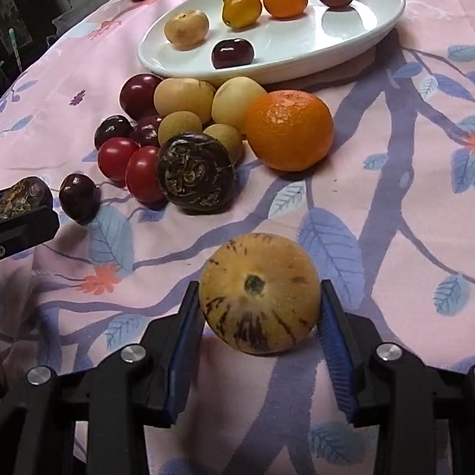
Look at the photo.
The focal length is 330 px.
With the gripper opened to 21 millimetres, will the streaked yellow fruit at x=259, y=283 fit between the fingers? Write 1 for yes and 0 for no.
0
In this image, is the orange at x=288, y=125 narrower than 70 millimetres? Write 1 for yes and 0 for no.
1
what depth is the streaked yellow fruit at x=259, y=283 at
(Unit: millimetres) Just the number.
100
